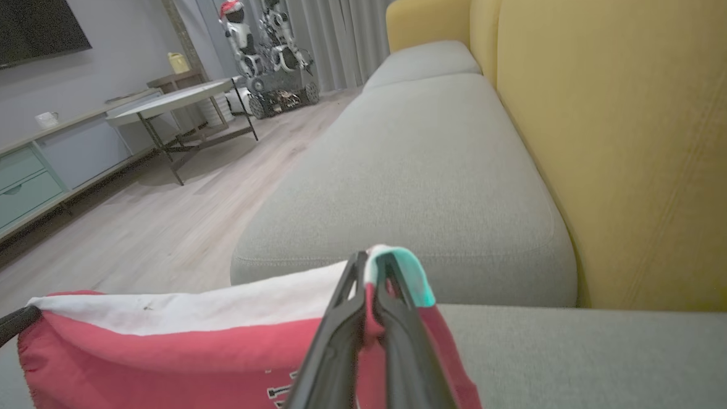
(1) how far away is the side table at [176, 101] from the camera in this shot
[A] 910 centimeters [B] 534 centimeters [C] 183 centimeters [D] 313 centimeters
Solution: C
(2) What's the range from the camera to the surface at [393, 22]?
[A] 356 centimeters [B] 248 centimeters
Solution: B
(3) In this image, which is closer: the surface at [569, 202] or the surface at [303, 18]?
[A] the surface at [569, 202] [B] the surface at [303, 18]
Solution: A
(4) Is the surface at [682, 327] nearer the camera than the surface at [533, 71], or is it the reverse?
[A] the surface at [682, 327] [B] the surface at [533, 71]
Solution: A
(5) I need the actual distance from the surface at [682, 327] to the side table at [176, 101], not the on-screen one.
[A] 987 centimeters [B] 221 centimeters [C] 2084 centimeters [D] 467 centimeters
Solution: B
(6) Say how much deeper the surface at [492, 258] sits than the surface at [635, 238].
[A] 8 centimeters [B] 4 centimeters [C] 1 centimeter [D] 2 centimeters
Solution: A
